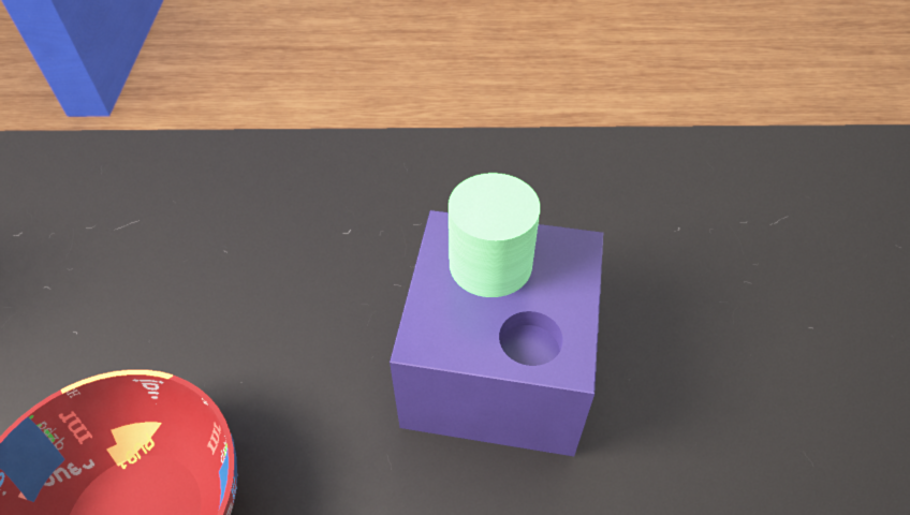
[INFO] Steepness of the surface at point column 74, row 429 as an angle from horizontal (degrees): 60
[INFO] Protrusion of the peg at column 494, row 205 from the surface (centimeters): 4
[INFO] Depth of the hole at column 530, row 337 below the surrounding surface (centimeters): 1
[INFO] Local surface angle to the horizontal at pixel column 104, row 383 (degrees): 83
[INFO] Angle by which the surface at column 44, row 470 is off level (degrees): 54
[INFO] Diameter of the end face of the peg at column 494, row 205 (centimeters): 4
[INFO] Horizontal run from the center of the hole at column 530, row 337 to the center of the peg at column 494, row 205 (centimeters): 4
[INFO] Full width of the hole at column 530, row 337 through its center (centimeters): 3
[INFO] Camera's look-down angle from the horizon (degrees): 51
